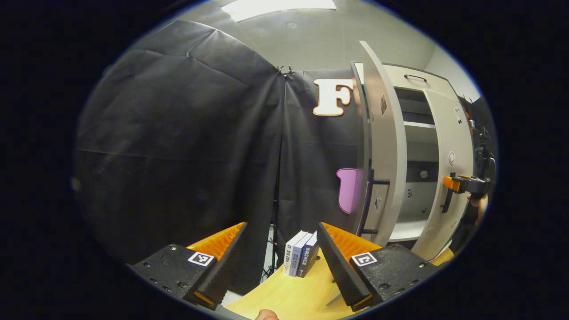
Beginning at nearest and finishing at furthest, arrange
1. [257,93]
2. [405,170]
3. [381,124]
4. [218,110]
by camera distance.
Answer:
[405,170]
[381,124]
[218,110]
[257,93]

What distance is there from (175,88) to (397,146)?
555 mm

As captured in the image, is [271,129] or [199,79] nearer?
[199,79]

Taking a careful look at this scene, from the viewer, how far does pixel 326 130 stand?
2.476ft

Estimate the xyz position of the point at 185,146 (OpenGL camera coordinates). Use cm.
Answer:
(-30.3, 5.4, -36.1)

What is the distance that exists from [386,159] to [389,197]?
0.251ft

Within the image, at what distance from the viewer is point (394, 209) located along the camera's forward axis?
0.449 ft

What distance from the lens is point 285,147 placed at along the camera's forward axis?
2.707ft

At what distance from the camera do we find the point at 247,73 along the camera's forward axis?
0.534m

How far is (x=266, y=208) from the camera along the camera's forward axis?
29.18 inches

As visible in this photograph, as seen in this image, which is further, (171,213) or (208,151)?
(208,151)

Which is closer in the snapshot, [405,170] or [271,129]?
[405,170]

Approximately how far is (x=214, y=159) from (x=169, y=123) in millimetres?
217

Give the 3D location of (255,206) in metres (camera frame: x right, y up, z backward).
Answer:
(-0.141, -0.260, -0.680)

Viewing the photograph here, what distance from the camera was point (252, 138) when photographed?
0.624 metres

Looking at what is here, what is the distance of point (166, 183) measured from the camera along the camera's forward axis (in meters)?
0.311

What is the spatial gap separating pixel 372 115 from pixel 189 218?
0.675 meters

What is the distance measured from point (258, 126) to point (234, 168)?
25.5 cm

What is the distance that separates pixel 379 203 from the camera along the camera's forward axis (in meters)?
0.205

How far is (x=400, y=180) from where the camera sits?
0.448ft

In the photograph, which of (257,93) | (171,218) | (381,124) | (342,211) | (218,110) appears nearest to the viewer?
(381,124)

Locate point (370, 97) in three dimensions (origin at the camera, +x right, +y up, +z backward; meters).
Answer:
(0.245, 0.208, -0.309)

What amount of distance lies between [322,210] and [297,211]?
0.157 meters
